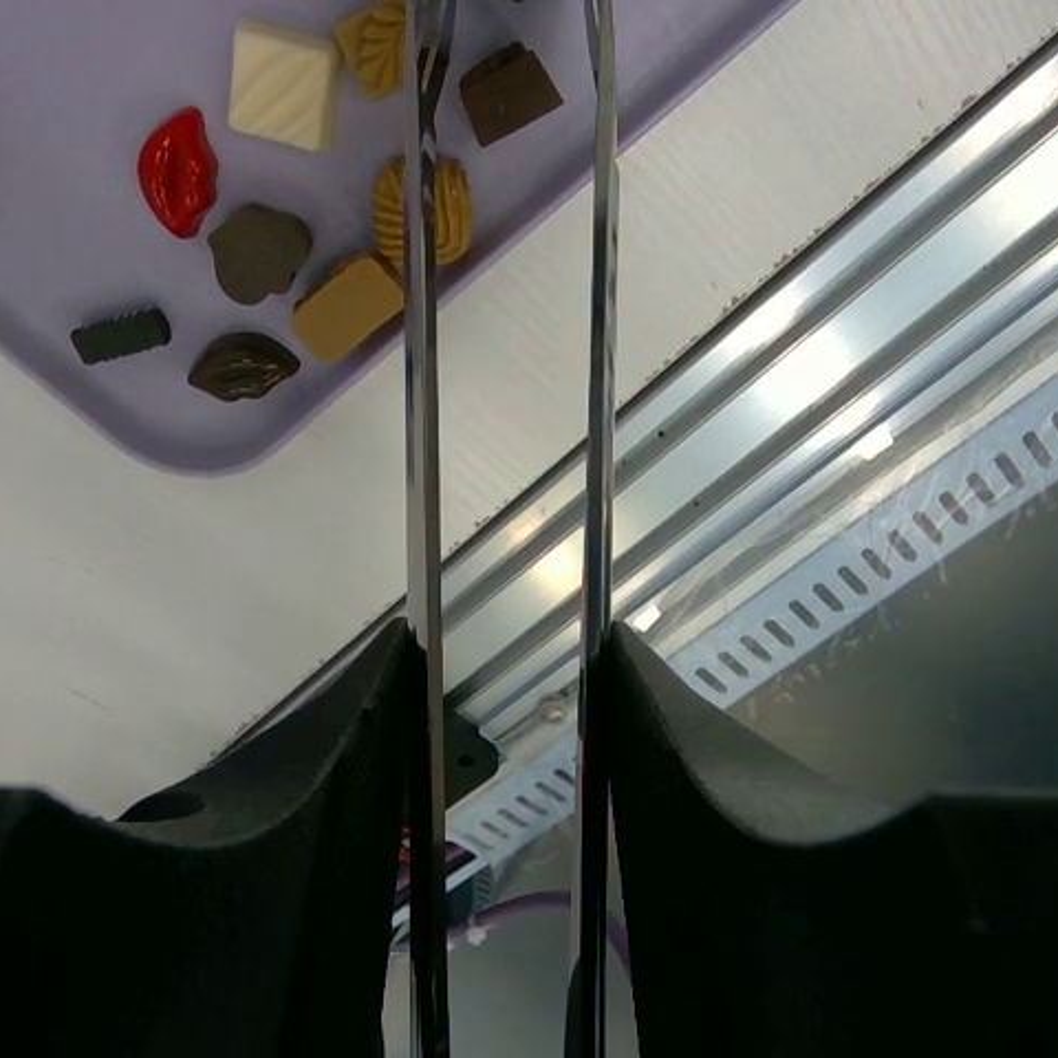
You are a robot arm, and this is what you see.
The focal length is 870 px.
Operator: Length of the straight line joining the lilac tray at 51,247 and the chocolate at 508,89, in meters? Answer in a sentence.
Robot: The distance from the lilac tray at 51,247 to the chocolate at 508,89 is 0.136 meters.
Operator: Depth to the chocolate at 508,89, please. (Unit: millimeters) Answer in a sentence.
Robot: The distance between the lens and the chocolate at 508,89 is 211 millimeters.
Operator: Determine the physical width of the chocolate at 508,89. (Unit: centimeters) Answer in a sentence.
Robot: To grasp the chocolate at 508,89, the gripper must open about 2.2 centimeters.
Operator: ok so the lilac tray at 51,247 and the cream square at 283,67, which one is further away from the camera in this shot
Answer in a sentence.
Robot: Of the pair the lilac tray at 51,247 and the cream square at 283,67, the one farther out is the lilac tray.
